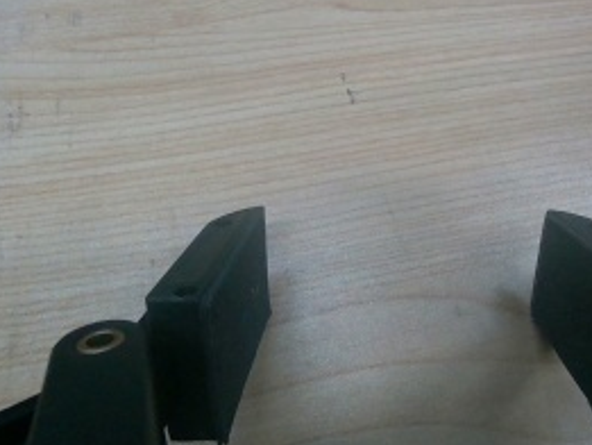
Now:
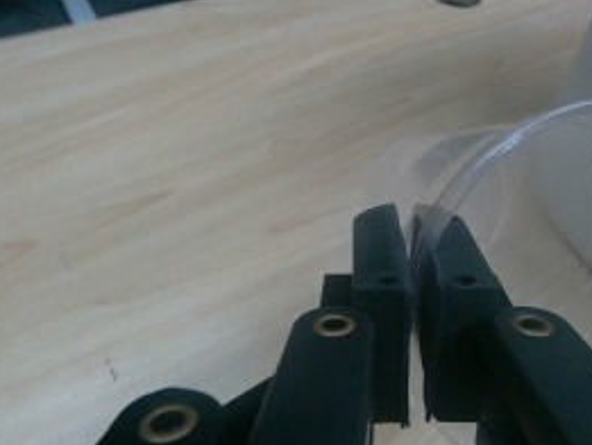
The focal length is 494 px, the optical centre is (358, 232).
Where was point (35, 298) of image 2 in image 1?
out of view
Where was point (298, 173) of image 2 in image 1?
out of view
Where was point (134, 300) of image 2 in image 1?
[388, 16]
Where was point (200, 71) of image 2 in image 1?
out of view
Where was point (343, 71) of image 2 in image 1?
out of view
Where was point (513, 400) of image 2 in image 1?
on the gripper
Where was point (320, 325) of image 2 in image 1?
on the gripper
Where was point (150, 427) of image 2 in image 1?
on the gripper
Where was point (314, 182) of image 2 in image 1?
out of view
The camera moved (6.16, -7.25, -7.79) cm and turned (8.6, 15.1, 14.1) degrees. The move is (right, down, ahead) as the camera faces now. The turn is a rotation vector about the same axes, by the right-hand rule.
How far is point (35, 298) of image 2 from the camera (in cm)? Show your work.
Match in image 1: out of view, so can't triangulate
Depth ≈ 23.1 cm
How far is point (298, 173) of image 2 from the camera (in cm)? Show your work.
Match in image 1: out of view, so can't triangulate
Depth ≈ 29.6 cm
